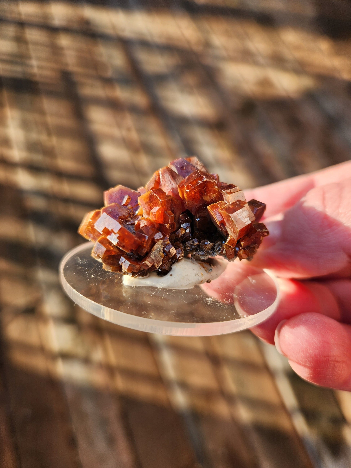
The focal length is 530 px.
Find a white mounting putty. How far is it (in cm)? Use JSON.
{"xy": [181, 274], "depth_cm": 12.2}
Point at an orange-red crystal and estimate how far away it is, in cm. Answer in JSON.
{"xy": [173, 221], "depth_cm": 12.2}
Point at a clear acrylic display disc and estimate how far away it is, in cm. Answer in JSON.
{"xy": [166, 302], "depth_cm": 11.6}
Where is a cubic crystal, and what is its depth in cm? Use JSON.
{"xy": [199, 190], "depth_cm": 12.2}
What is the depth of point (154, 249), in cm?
11.9
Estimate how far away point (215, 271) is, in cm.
12.9
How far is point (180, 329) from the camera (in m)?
0.108
